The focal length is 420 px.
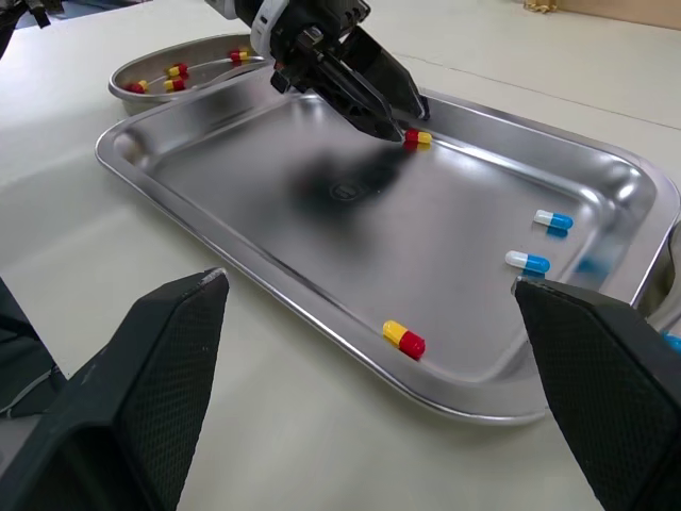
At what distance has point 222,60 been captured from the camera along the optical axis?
421 millimetres

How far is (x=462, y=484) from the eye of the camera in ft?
0.449

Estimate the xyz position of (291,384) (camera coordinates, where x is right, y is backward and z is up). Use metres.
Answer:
(-0.021, -0.165, -0.050)

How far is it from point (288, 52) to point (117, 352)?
23.3 centimetres

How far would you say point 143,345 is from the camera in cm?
6.3

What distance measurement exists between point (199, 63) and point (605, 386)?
44.6cm

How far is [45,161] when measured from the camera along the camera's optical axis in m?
0.298

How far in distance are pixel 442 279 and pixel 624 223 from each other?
111 millimetres

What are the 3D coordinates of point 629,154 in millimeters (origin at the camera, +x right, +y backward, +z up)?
(166, -237, 60)

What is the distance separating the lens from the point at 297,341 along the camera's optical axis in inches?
7.09

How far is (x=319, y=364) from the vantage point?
172 mm

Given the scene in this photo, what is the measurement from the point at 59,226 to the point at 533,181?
294 mm

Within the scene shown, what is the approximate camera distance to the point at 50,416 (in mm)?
54

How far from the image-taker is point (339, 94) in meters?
0.262

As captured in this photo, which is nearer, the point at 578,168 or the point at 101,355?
the point at 101,355

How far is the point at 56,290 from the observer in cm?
20.6

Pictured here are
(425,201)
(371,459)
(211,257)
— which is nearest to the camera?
(371,459)

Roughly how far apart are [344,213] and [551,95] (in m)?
0.253

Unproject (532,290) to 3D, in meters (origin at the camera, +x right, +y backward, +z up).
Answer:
(0.043, -0.093, -0.007)

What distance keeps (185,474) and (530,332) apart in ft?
0.254

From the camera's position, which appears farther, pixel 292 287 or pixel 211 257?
pixel 211 257

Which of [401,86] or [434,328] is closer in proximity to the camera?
[434,328]

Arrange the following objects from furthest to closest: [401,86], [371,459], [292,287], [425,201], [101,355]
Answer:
[401,86] → [425,201] → [292,287] → [371,459] → [101,355]
